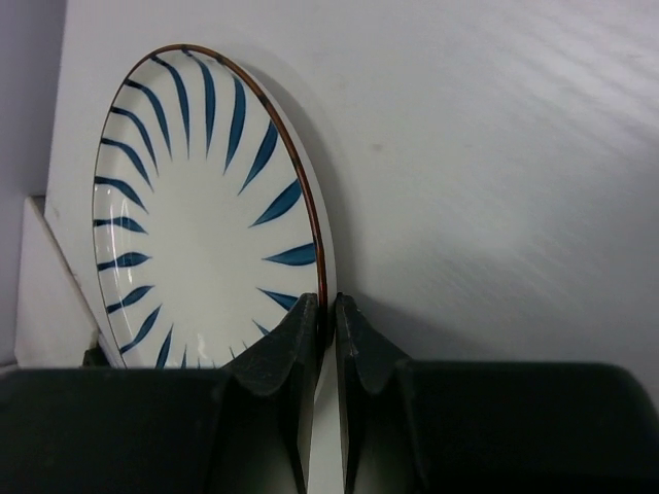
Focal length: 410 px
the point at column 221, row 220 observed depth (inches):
7.5
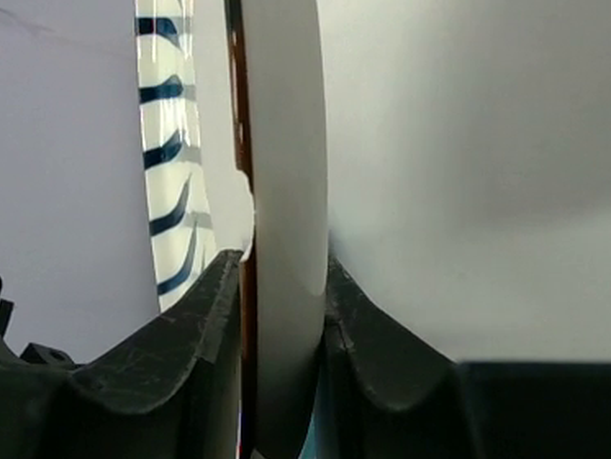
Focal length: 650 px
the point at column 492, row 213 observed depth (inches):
11.2
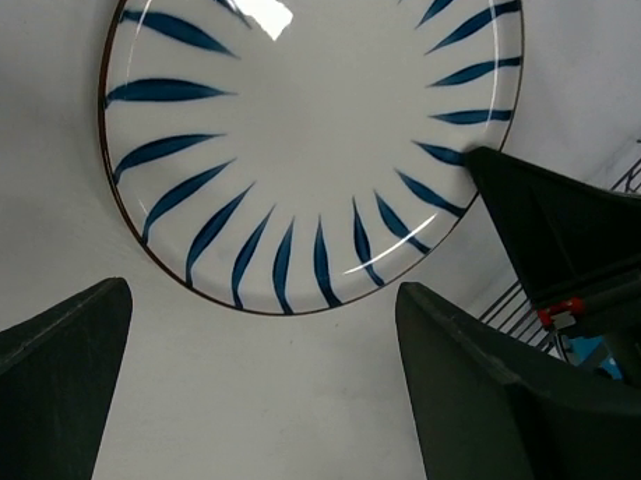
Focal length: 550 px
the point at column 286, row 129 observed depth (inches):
9.5
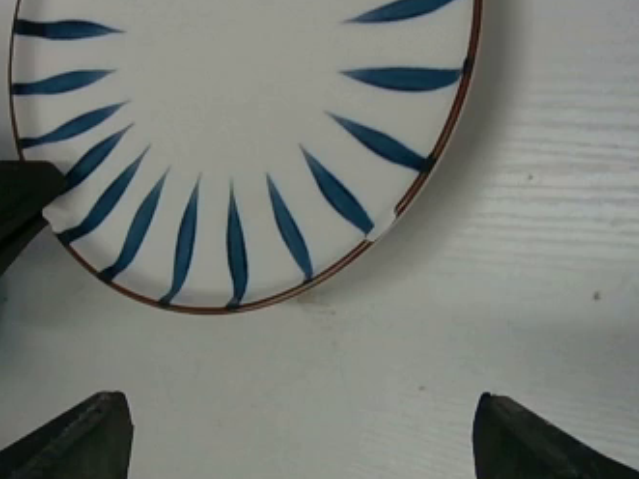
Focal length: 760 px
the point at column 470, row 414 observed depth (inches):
10.6
